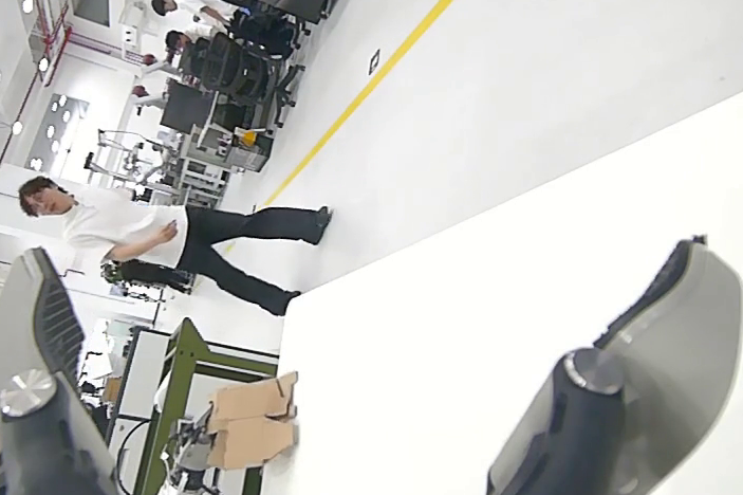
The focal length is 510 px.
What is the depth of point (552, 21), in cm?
138.1
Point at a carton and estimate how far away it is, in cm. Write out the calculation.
Pixel: (248, 426)
Edges: (250, 383), (255, 466)
Size in pixels = √((255 - 250)² + (466 - 383)²) = 83 px
Actual size ≈ 13.1 cm
Depth = focal length × actual size / size in pixels = 510 × 13.1 / 83 = 80.5 cm
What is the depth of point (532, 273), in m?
0.414
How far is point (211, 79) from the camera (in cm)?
349.9
